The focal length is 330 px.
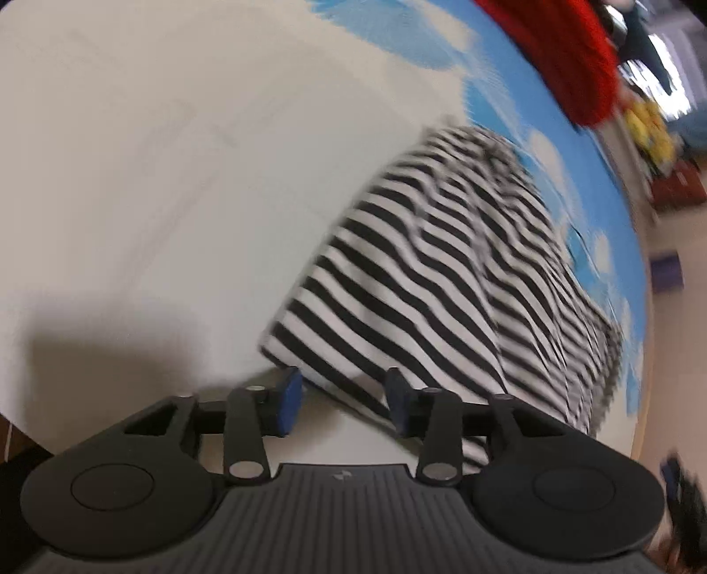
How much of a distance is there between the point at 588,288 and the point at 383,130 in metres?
0.511

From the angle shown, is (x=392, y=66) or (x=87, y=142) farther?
(x=392, y=66)

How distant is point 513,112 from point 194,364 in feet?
1.805

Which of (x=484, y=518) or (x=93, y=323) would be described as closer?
(x=484, y=518)

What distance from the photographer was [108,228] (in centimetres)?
14.0

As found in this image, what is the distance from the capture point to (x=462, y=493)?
5.3cm

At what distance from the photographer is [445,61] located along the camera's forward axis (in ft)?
1.079

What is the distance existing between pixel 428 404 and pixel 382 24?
38.0 cm

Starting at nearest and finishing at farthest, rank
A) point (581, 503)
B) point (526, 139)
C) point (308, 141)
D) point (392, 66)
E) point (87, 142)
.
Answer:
point (581, 503), point (87, 142), point (308, 141), point (392, 66), point (526, 139)

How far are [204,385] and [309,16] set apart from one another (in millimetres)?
319

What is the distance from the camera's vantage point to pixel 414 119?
27.4cm

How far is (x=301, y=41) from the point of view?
0.707 feet

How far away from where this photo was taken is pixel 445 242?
0.223m

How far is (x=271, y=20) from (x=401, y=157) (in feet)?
0.560

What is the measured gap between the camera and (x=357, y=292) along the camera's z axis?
0.200m

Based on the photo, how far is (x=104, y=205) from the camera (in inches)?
5.45

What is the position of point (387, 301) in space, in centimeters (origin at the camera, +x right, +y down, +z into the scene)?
(2.5, 0.4, 19.8)

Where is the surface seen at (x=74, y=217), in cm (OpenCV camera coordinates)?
(-14.8, -4.2, 12.9)

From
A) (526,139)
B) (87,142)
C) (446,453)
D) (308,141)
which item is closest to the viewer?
(446,453)

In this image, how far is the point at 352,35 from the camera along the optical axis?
24.8cm

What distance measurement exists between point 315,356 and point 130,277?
114mm

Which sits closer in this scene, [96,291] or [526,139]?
[96,291]

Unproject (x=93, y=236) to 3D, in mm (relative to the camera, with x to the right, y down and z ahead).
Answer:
(-134, -31, 135)
